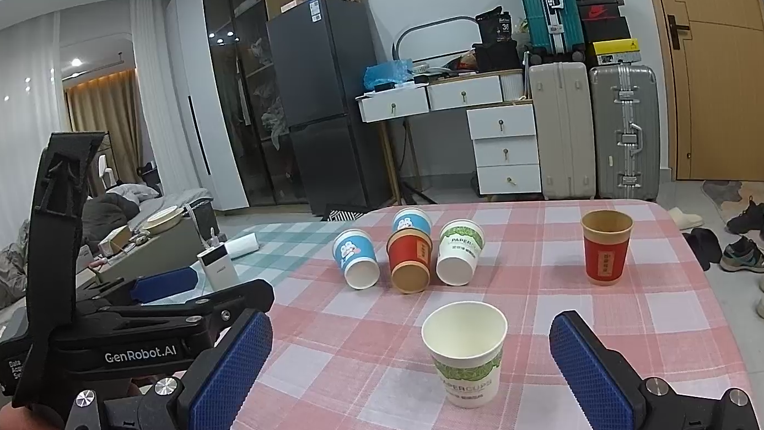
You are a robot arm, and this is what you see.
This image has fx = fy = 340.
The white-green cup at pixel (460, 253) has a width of six centimetres.
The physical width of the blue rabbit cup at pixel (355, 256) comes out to six centimetres.
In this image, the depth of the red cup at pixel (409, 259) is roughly forty-eight centimetres.
